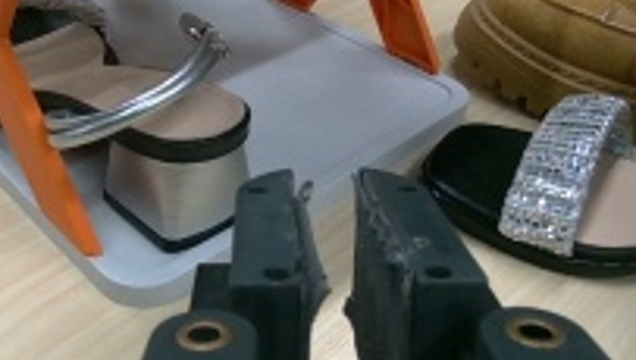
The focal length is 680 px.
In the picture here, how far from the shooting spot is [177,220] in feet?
0.880

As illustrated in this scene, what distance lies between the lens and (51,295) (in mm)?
261

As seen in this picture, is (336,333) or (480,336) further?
(336,333)

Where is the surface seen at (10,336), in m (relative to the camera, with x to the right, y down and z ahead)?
(-0.114, 0.058, 0.244)

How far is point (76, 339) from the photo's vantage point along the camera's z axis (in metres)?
0.247

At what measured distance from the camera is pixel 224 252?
0.898ft

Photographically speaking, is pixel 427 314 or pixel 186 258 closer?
pixel 427 314

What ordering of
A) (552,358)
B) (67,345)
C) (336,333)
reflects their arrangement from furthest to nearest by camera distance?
(336,333) > (67,345) > (552,358)

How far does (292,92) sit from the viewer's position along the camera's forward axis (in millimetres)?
381

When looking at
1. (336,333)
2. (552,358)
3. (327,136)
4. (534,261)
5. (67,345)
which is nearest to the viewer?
(552,358)

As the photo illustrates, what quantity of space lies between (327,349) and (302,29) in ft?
0.810

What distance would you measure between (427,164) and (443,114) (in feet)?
0.199

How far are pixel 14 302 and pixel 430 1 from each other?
38.2 centimetres

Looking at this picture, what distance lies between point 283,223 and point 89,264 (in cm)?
19.5

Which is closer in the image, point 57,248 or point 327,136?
point 57,248

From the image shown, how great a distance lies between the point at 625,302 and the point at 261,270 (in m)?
0.259

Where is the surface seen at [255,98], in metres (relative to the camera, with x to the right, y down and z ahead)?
(-0.035, -0.045, 0.371)

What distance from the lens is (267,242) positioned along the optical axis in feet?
0.282

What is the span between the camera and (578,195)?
0.290 metres

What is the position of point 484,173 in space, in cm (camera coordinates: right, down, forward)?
(7.6, -0.3, 32.2)

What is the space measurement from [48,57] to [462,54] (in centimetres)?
24.4

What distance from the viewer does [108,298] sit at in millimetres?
264

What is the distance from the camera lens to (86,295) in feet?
0.865
